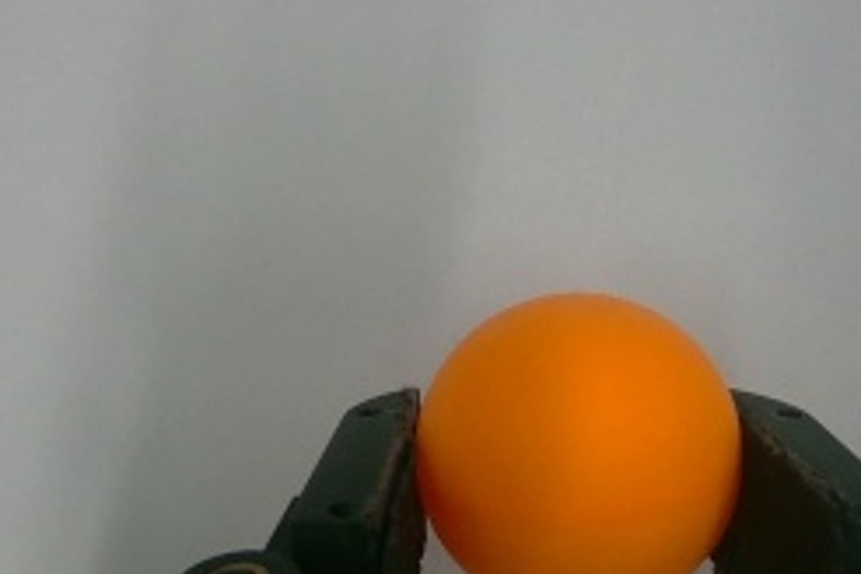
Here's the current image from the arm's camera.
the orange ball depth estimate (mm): 73
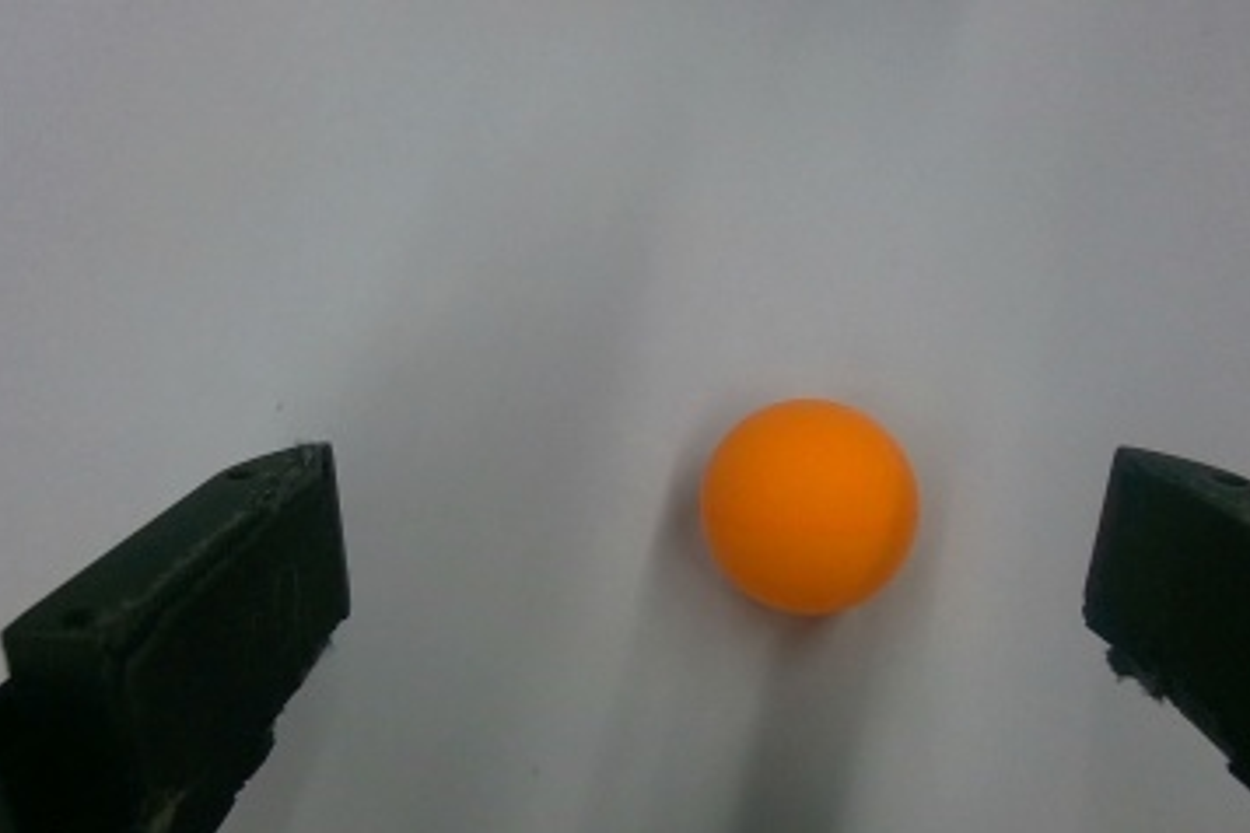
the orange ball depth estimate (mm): 133
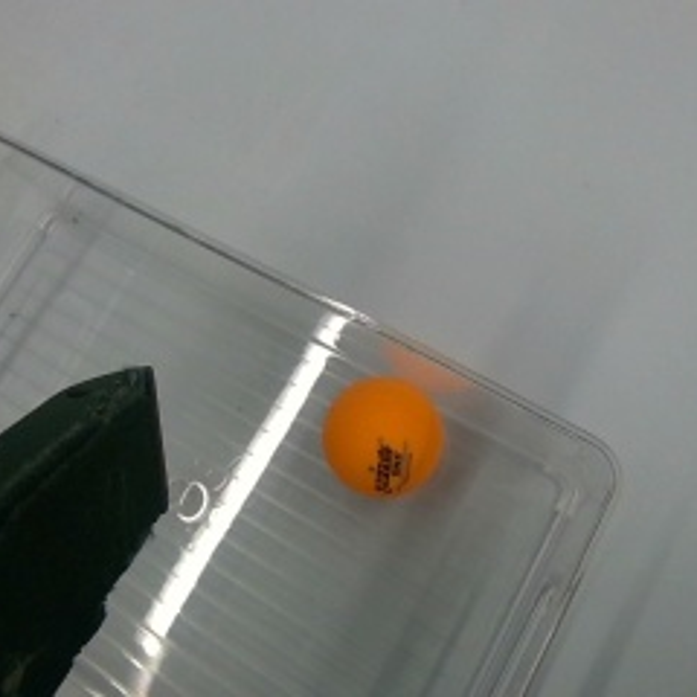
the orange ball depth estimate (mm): 196
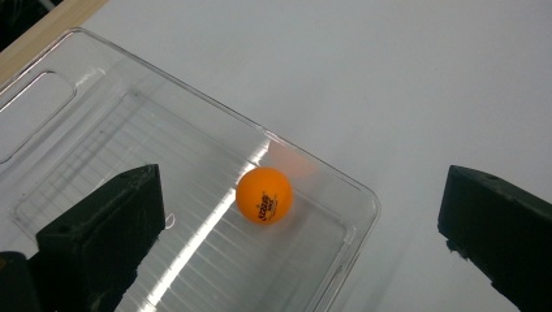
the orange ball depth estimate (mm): 185
